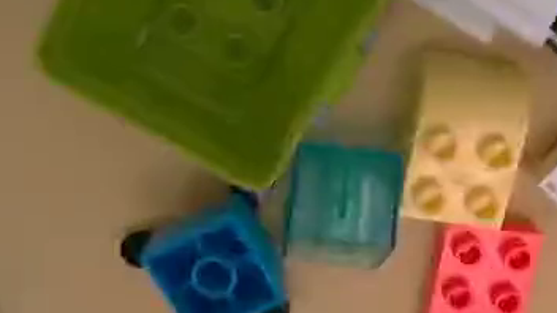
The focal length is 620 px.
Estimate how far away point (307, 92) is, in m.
0.153
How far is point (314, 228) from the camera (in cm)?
19.4
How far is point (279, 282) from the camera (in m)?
0.191
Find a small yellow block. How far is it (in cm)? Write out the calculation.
Location: (469, 136)
Opposite edges: (456, 224), (481, 57)
Span in the image = √((481 − 456)² + (224 − 57)²) = 169 px
Actual span ≈ 5.1 cm
Depth = focal length × actual span / span in the image = 620 × 5.1 / 169 = 18.7 cm
